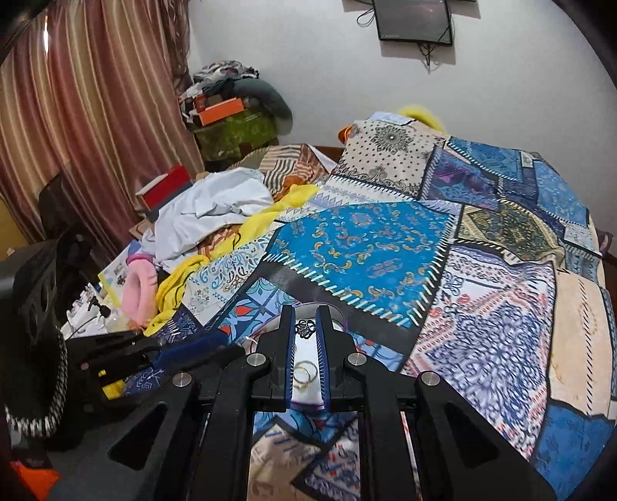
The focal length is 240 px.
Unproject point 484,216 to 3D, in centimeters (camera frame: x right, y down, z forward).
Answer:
(32.7, -6.8, 32.8)

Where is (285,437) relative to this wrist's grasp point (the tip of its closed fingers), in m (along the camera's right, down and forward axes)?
(-0.014, 0.117, 0.027)

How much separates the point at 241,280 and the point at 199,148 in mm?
1645

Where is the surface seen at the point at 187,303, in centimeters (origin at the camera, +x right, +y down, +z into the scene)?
(-18.8, 8.1, 36.0)

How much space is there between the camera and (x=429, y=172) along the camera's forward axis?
0.49 meters

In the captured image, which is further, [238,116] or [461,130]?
[238,116]

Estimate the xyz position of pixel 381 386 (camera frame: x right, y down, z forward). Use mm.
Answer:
(25, 41, 63)

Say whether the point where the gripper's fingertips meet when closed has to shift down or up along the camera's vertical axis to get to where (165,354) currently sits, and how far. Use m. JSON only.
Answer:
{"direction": "down", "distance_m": 0.028}

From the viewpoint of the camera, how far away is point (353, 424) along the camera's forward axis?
14.0 centimetres

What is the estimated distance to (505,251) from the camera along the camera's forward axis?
0.809ft

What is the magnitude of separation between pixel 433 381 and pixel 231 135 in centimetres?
157.0

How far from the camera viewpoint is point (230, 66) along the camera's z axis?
119.1 cm

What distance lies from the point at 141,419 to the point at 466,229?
43.9 cm

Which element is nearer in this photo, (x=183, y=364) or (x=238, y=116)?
(x=183, y=364)

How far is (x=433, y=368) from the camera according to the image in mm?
161

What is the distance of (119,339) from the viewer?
0.13 meters

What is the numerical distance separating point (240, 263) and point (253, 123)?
1422 millimetres

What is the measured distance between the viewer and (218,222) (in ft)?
2.21

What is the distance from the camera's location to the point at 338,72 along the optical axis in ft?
3.71

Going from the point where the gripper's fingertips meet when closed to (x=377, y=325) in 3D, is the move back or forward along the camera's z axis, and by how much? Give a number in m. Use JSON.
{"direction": "forward", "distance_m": 0.103}

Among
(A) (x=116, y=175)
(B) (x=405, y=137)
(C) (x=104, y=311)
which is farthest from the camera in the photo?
(A) (x=116, y=175)

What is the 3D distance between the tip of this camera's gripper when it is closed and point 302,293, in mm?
143

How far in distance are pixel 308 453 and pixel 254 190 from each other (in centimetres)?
83.8

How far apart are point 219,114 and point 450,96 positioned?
1.36 m

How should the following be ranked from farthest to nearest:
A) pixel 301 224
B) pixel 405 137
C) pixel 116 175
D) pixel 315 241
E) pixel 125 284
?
pixel 116 175 > pixel 125 284 > pixel 405 137 > pixel 301 224 > pixel 315 241

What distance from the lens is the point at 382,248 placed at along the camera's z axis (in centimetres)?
29.7

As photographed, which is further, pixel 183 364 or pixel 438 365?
pixel 438 365
